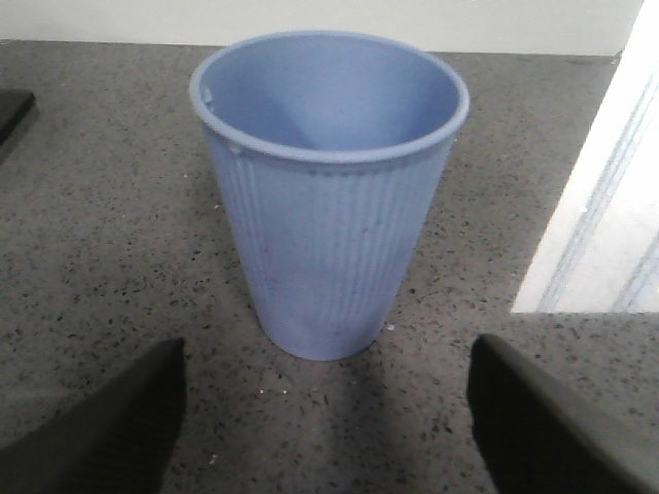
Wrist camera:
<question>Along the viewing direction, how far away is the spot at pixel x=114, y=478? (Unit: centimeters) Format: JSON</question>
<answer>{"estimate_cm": 7.7}</answer>
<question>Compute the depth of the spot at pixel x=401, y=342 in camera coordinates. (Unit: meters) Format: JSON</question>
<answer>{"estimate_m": 0.214}</answer>
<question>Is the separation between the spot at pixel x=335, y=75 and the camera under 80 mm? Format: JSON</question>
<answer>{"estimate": false}</answer>
